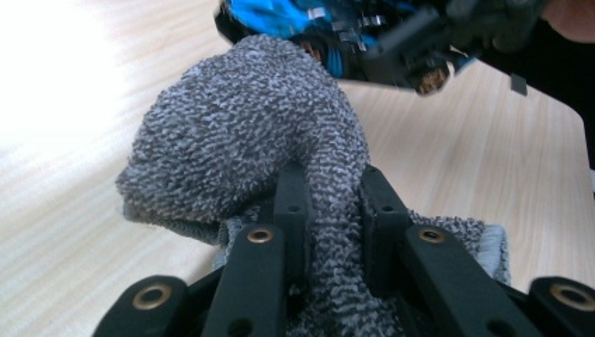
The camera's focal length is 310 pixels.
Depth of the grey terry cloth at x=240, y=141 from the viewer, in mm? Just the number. 89
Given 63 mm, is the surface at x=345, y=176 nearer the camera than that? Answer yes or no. no
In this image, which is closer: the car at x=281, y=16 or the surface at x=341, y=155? surface at x=341, y=155
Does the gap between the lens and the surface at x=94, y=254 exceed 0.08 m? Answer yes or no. yes
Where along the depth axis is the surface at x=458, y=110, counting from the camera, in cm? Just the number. 33.1
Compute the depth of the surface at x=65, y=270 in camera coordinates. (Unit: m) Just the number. 0.150
